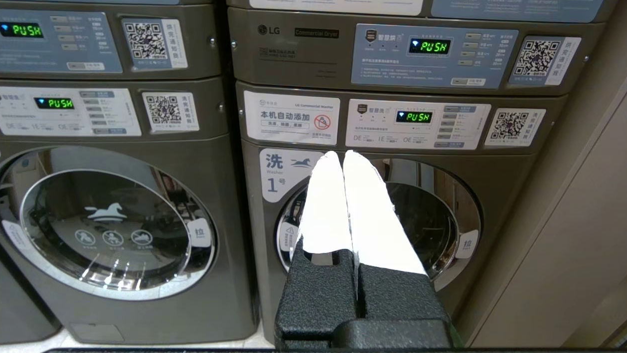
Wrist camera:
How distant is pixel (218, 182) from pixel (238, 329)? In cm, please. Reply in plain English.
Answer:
The vector from pixel (238, 329) to pixel (218, 182) has a length of 63.6 centimeters.
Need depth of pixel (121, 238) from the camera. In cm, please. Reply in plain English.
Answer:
Along the camera's viewing axis, pixel (121, 238) is 85.1 centimeters out.
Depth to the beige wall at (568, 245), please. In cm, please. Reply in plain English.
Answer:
Along the camera's viewing axis, the beige wall at (568, 245) is 80.5 centimeters out.
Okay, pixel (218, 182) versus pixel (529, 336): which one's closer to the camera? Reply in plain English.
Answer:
When pixel (218, 182) and pixel (529, 336) are compared by distance to the camera, the closer is pixel (218, 182).
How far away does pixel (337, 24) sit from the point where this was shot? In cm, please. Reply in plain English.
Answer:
The depth of pixel (337, 24) is 52.8 centimeters.
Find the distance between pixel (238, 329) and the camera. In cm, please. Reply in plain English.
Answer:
Seen from the camera, pixel (238, 329) lies at a depth of 113.1 centimeters.
